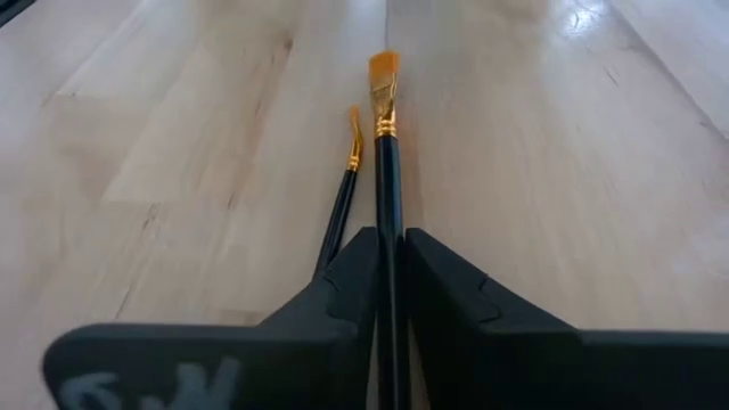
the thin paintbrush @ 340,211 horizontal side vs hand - Left
